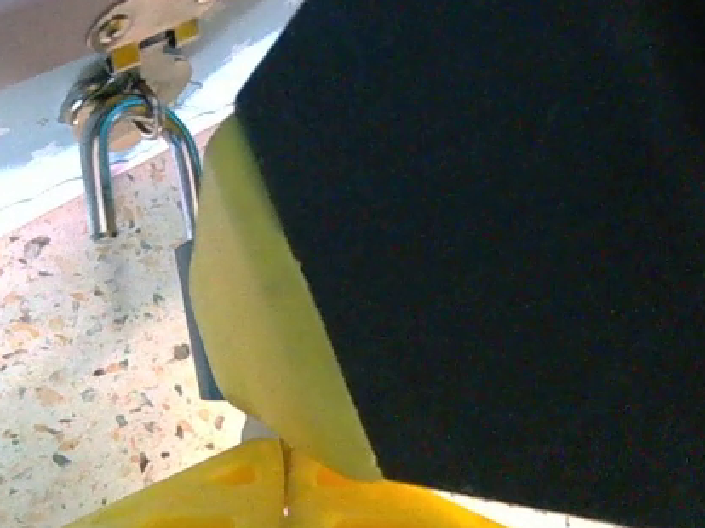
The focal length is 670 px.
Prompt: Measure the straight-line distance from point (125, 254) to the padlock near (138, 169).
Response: Approx. 2.1 centimeters

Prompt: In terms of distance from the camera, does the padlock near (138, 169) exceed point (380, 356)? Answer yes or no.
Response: Yes

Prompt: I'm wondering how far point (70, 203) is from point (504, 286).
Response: Approx. 11.2 centimeters

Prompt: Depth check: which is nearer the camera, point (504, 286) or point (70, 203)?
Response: Point (504, 286)

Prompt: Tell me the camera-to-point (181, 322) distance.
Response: Approx. 13.8 centimeters

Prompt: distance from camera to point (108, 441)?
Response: Approx. 12.4 centimeters

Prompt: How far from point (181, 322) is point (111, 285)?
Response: Approx. 1.7 centimeters

